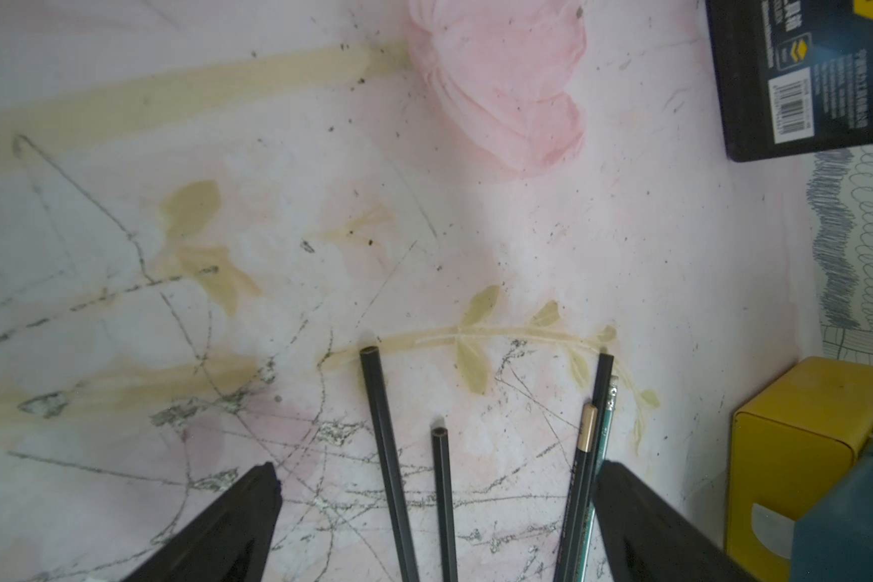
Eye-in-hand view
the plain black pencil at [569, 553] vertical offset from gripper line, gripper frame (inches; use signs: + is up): -5.2
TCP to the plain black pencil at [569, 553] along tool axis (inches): 2.1
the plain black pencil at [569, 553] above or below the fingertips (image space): below
